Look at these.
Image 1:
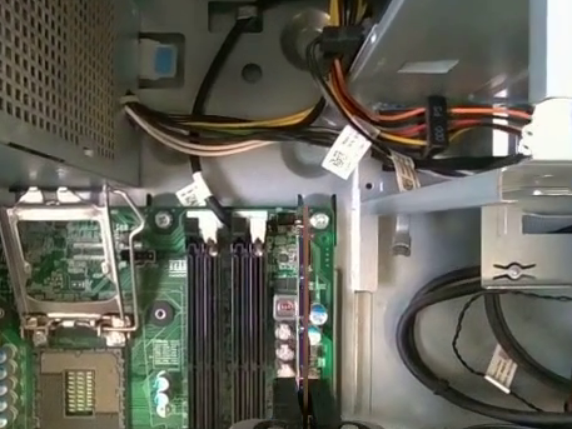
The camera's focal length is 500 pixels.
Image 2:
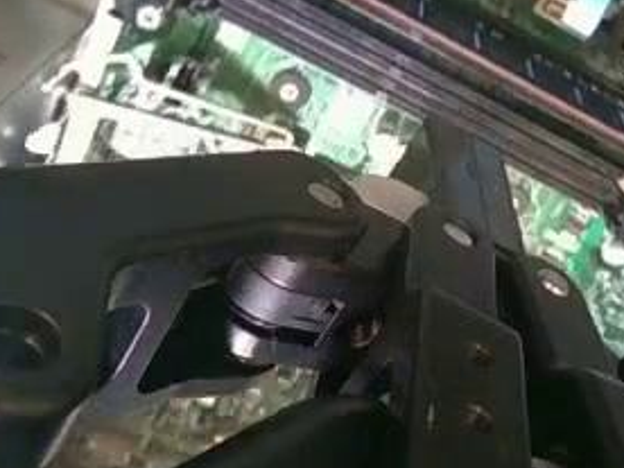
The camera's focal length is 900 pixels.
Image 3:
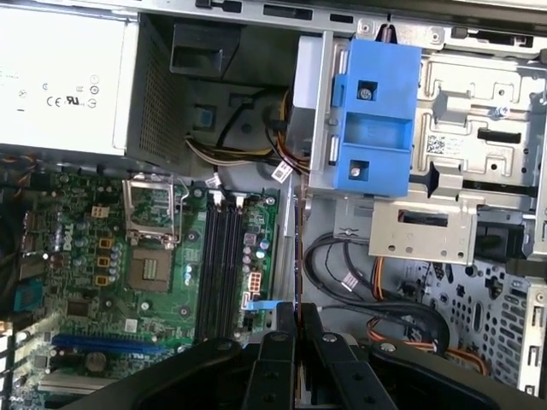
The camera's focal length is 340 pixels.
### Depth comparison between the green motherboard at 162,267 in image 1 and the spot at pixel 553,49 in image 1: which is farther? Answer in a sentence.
Given the green motherboard at 162,267 in image 1 and the spot at pixel 553,49 in image 1, the farther one from the lens is the green motherboard at 162,267 in image 1.

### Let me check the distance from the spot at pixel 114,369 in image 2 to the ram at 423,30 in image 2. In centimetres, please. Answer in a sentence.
A straight line from the spot at pixel 114,369 in image 2 to the ram at 423,30 in image 2 would be 14.3cm long.

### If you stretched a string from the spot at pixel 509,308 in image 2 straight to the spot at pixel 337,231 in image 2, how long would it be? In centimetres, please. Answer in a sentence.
Taking depth into account, the spot at pixel 509,308 in image 2 and the spot at pixel 337,231 in image 2 are 2.6cm apart.

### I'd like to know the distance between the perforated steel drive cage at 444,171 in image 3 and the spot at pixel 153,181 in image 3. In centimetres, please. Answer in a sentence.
Going straight from the perforated steel drive cage at 444,171 in image 3 to the spot at pixel 153,181 in image 3 covers 23.6cm.

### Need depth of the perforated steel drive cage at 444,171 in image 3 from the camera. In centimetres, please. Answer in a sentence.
The depth of the perforated steel drive cage at 444,171 in image 3 is 18.8cm.

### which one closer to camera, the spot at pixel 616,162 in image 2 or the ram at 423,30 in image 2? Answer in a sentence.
The nearer to the camera, of the spot at pixel 616,162 in image 2 and the ram at 423,30 in image 2, is the ram at 423,30 in image 2.

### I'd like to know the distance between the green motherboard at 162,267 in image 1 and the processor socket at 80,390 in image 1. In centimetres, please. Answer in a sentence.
A string stretched from the green motherboard at 162,267 in image 1 to the processor socket at 80,390 in image 1 would measure 6.9cm.

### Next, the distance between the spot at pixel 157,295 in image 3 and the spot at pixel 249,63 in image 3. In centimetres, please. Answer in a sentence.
In the real scene, the spot at pixel 157,295 in image 3 and the spot at pixel 249,63 in image 3 are separated by 23.3cm, point to point.

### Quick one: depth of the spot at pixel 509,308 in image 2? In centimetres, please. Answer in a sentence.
The estimated depth of the spot at pixel 509,308 in image 2 from the camera is 11.9cm.

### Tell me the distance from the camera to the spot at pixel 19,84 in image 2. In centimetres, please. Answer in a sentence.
The depth of the spot at pixel 19,84 in image 2 is 22.5cm.

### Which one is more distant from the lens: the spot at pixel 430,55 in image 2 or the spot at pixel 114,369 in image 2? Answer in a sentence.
Comparing the spot at pixel 430,55 in image 2 with the spot at pixel 114,369 in image 2, the object at greater depth is the spot at pixel 430,55 in image 2.

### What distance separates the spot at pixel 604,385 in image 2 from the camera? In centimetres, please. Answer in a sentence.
The depth of the spot at pixel 604,385 in image 2 is 9.4cm.

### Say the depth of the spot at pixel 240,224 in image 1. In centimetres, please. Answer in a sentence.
The image puts the spot at pixel 240,224 in image 1 at a depth of 21.1cm.

